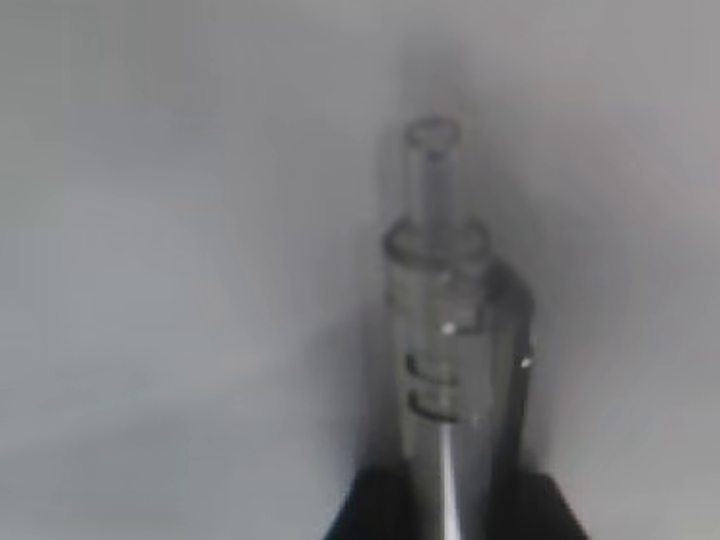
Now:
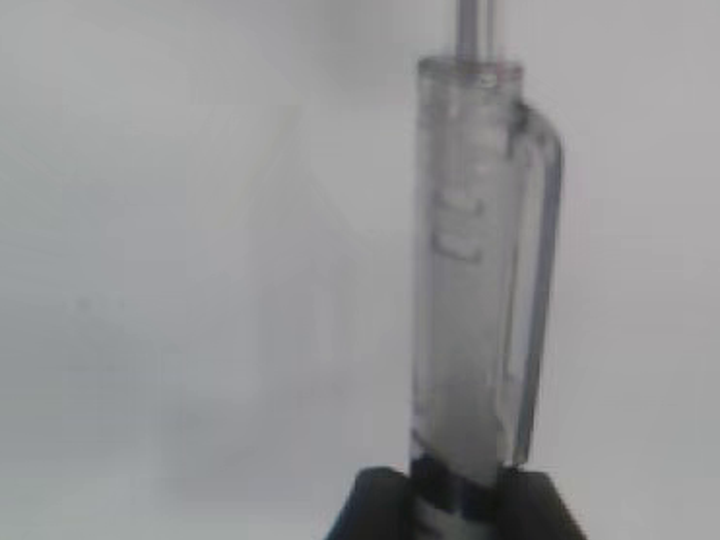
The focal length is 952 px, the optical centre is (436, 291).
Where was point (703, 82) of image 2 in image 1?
out of view
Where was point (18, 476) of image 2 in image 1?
[40, 220]
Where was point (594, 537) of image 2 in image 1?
out of view
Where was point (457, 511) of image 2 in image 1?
moved
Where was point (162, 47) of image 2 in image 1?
out of view
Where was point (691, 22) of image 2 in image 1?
out of view
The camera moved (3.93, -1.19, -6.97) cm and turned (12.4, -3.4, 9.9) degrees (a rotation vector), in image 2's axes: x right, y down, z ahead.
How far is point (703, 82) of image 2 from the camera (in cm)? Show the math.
Same point in image 1: out of view, so can't triangulate
Estimated depth ≈ 15.4 cm
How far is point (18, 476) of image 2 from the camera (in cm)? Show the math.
Same point in image 1: (40, 220)
Lens distortion: small
With the camera's turn undone = (40, 220) rotated by (-12.4, 3.4, -9.9) degrees = (111, 490)
Shift in x = 111 − 18 = 93 px
Pixels from centre = 111 − 436 = -325 px
Depth = (focal length × move right − pixels from centre × move ahead) ÷ shift = (952 × 3.93 − (-325) × (-6.97)) ÷ 93 = (3741.36 − 2265.25) ÷ 93 = 1476.11 ÷ 93 = 15.9 cm
